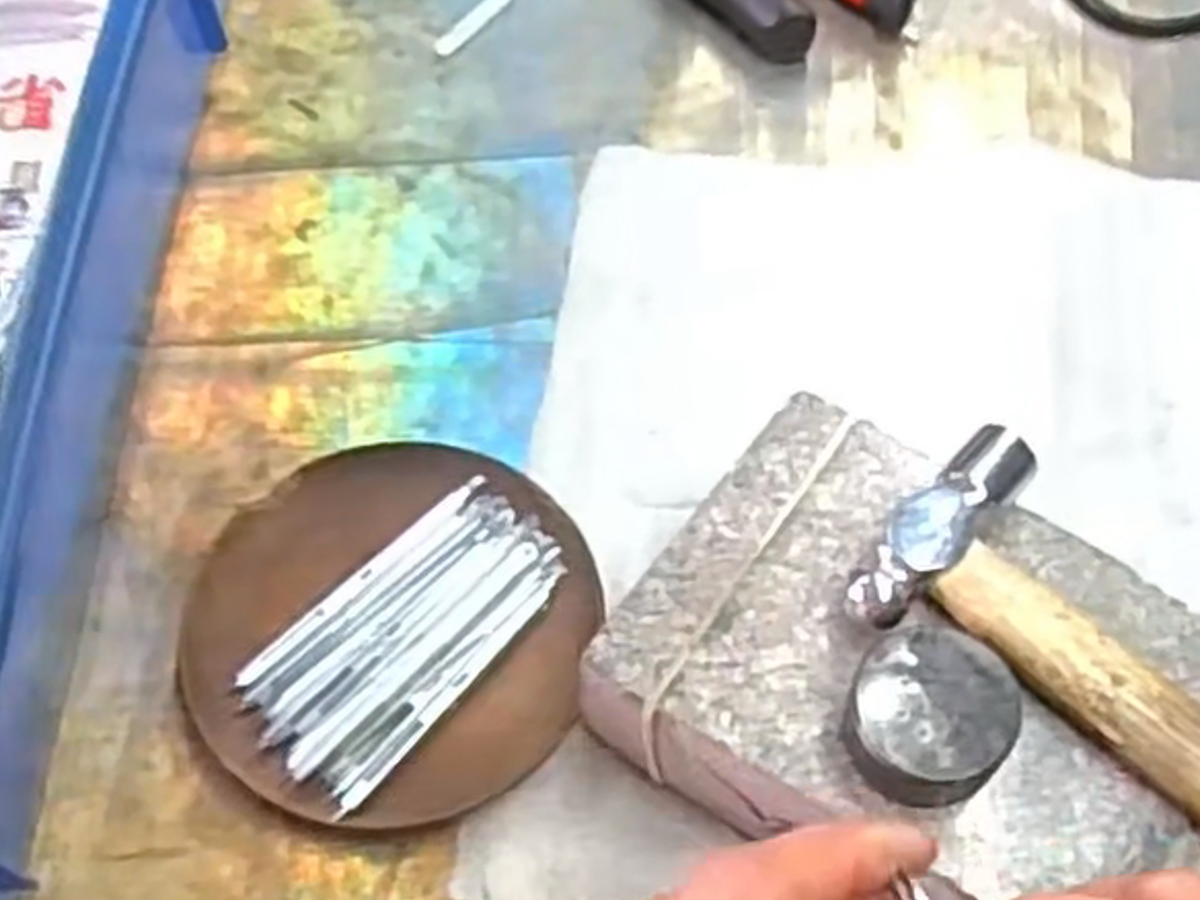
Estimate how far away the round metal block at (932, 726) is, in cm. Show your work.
Endpoints: (932, 621), (932, 809)
True span ~ 4.4 cm
Span in the image = 809 - 621 = 188 px
Focal length ~ 1340 px
Depth = focal length * true span / span in the image = 1340 * 4.4 / 188 = 31.4 cm
